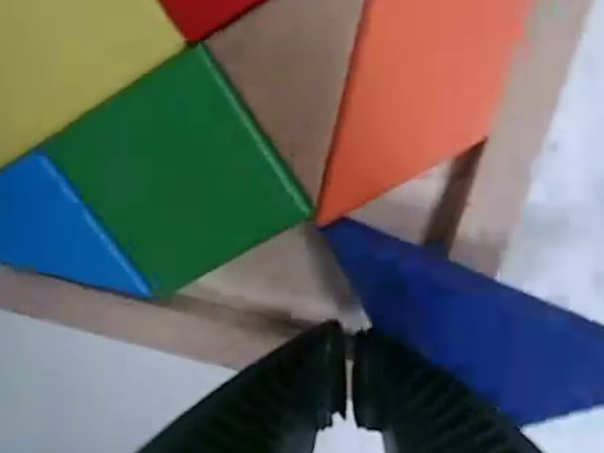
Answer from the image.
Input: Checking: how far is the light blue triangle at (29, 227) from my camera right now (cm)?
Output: 14.2 cm.
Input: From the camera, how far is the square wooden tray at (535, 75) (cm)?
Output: Around 12.4 cm.
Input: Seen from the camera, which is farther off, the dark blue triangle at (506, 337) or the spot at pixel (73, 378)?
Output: Farther: the spot at pixel (73, 378)
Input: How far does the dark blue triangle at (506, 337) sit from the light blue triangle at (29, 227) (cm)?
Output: Close to 9.8 cm.
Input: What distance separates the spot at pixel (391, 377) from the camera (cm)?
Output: It's roughly 11.2 cm from the lens.
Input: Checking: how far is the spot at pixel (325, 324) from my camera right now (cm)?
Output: I'd say 13.0 cm.
